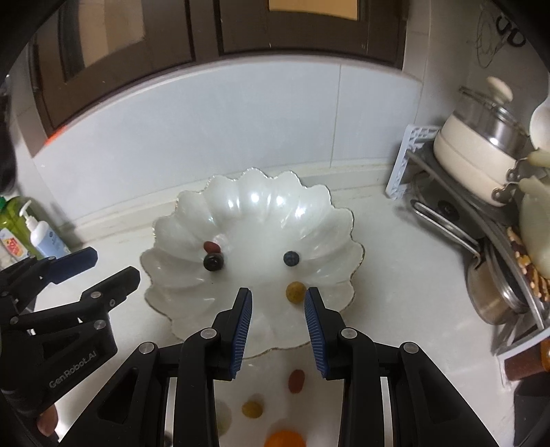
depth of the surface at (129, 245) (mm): 343
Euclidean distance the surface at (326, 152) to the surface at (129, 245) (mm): 417
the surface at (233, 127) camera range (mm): 291
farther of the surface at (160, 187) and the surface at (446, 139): surface at (160, 187)
